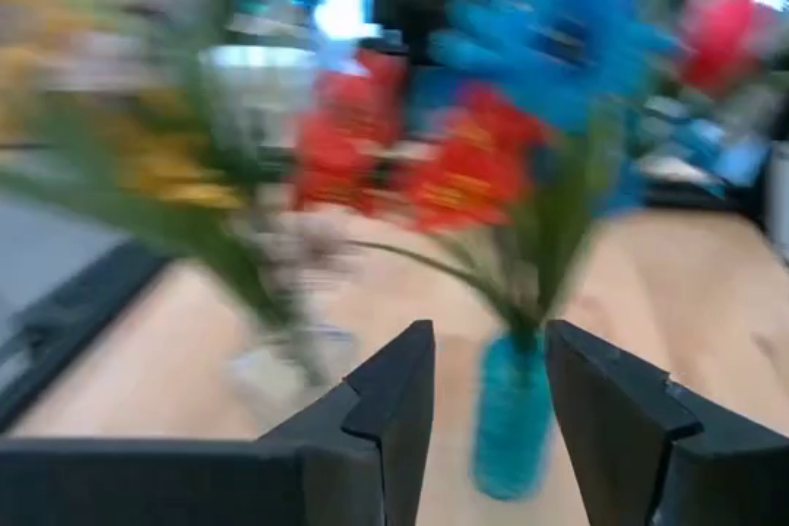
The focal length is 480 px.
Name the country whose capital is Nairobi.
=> Kenya.
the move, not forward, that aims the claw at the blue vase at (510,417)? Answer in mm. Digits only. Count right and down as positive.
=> (+27, +124)
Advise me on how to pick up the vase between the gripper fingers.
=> Grip its body gently and keep it upright.
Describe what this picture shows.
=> A blurry view past two dark gripper fingers shows colourful flowers in vases on a light wooden surface.
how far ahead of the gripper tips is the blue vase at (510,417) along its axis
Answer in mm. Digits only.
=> 137
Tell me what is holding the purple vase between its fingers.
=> There's no purple vase visible; the one between the fingers is turquoise.
